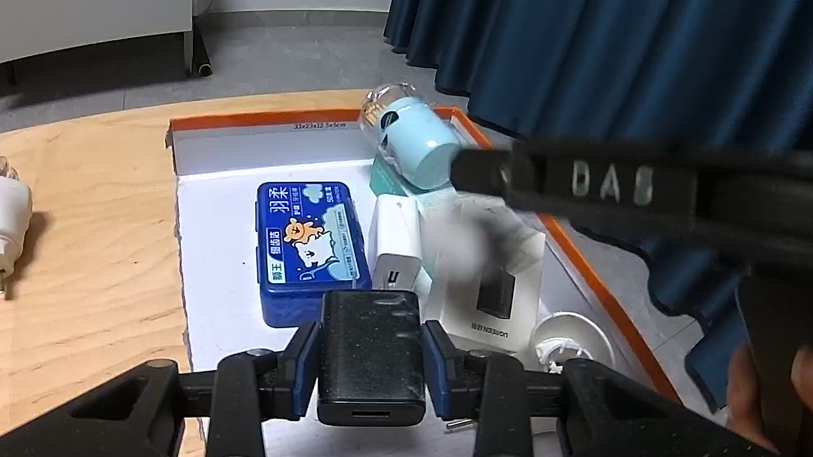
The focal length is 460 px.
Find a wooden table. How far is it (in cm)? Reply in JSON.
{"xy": [68, 301], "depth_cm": 22.7}
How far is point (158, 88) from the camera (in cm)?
112.8
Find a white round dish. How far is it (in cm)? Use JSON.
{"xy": [572, 337], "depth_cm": 20.9}
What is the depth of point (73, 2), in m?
0.805
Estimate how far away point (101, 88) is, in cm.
108.1
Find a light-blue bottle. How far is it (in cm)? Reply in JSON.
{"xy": [413, 145], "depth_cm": 28.0}
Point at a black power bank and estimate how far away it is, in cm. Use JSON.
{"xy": [372, 352], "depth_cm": 14.1}
